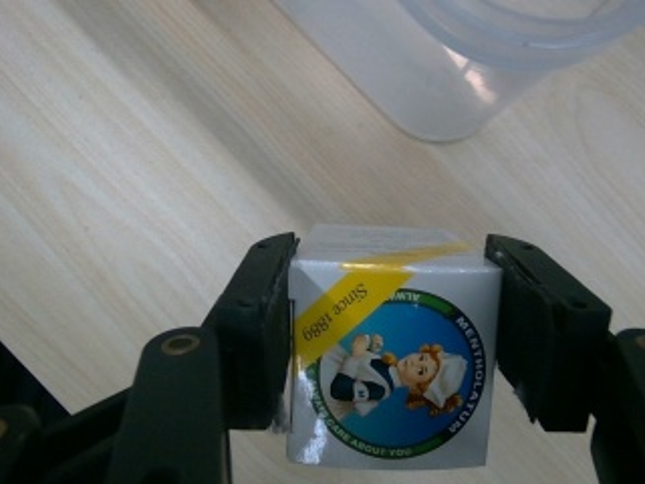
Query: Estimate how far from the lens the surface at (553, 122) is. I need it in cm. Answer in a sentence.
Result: The surface at (553, 122) sits 18.9 cm from the camera.
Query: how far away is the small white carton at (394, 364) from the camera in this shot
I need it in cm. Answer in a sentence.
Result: The z-distance from the camera to the small white carton at (394, 364) is 8.2 cm.
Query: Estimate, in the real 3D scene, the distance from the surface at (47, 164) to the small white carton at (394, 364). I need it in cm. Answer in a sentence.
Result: Measured point to point, the surface at (47, 164) and the small white carton at (394, 364) are 18.5 cm apart.
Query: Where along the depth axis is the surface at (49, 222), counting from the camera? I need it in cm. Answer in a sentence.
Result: In camera coordinates, the surface at (49, 222) has a depth of 19.7 cm.
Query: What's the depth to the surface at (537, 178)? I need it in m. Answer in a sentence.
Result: The surface at (537, 178) lies at roughly 0.189 m from the camera.
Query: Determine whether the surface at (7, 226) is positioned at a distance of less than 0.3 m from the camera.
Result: Yes
